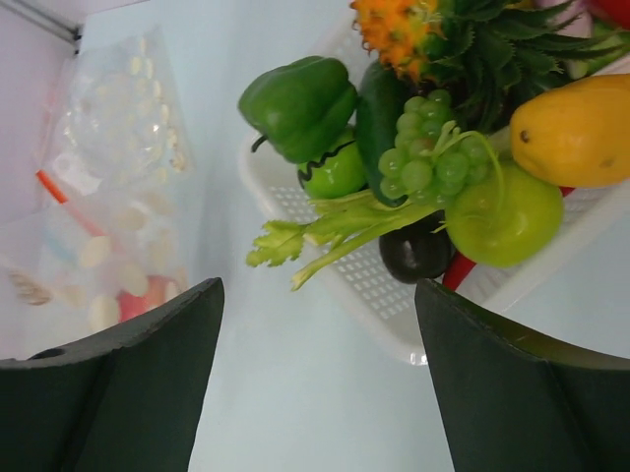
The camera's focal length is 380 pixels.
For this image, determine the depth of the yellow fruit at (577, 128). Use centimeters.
21.2 cm
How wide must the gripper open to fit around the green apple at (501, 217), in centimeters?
6.9 cm
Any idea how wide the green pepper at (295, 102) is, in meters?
0.089 m
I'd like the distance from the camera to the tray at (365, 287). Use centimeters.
32.1 cm
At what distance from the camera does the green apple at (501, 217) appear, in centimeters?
24.7 cm
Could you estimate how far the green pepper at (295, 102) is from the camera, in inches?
11.5 in
